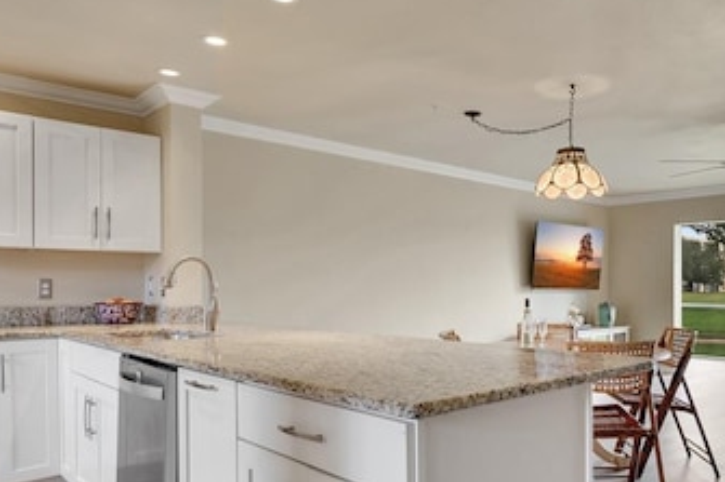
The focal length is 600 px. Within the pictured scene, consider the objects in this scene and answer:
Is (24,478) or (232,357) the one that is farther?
(24,478)

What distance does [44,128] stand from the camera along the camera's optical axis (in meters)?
3.96

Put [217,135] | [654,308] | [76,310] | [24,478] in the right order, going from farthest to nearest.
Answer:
[654,308], [217,135], [76,310], [24,478]

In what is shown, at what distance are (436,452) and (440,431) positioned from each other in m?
0.05

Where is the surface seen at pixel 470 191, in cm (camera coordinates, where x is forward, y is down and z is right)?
(689, -56, 128)

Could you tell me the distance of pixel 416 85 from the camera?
3.99 meters

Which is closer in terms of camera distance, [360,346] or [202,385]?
[202,385]

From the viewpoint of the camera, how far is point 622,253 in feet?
27.9

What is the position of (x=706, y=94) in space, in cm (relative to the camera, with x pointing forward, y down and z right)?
(379, -99, 231)

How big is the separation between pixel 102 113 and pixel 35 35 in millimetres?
1007

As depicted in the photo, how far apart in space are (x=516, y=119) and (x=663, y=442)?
2683 mm

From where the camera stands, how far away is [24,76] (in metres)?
4.10

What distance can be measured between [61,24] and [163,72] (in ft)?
2.25

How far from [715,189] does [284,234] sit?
5.65 m

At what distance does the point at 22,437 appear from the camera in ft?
11.3

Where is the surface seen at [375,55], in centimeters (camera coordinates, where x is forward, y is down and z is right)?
(352, -103, 10)

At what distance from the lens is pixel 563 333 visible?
4209 millimetres

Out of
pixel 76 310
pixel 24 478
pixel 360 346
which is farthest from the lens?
pixel 76 310

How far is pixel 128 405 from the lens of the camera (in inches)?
98.9

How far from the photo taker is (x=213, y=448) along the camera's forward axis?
1.96m

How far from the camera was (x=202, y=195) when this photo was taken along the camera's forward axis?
4644mm

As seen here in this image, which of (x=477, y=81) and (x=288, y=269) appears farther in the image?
(x=288, y=269)

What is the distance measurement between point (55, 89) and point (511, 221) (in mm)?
4917
